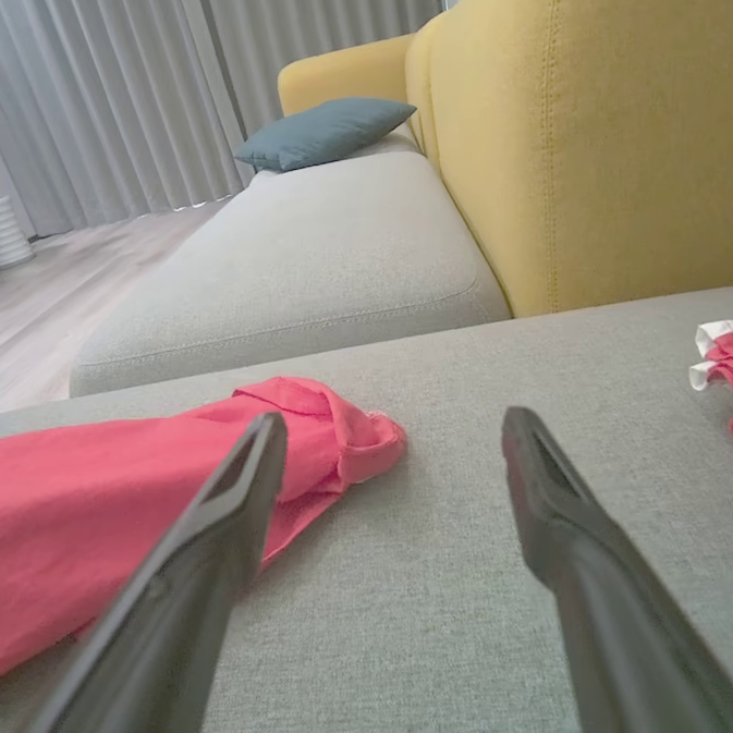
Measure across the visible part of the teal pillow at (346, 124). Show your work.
Actual size ~ 53.6 cm
Opposite edges: (247, 162), (404, 103)
Size in the image = sqrt((404 - 247)**2 + (162 - 103)**2) = 168 px
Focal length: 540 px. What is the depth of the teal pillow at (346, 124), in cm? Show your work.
Depth = focal length * actual size / size in the image = 540 * 53.6 / 168 = 172.3 cm
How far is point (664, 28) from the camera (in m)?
0.42
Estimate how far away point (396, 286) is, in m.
0.64
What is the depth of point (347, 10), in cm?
311.2
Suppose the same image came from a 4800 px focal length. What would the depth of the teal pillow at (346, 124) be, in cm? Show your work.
Depth = focal length * actual size / size in the image = 4800 * 53.6 / 168 = 1531.4 cm
